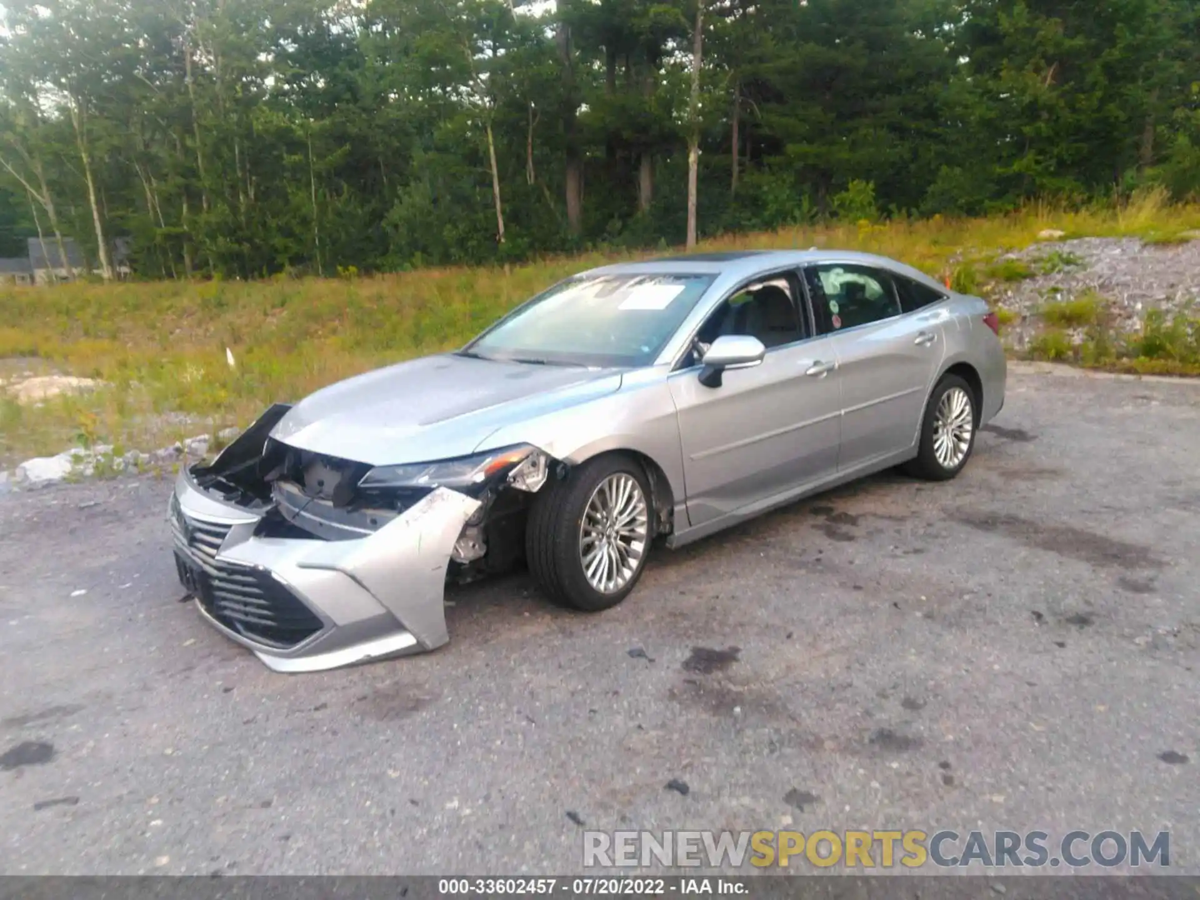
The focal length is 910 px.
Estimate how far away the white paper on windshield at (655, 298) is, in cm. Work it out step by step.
Opposite edges: (618, 307), (685, 286)
Real size ≈ 38.0 cm
Apparent size = √((685 − 618)² + (307 − 286)²) = 70 px
Depth = focal length × real size ÷ apparent size = 910 × 38.0 ÷ 70 = 494.0 cm
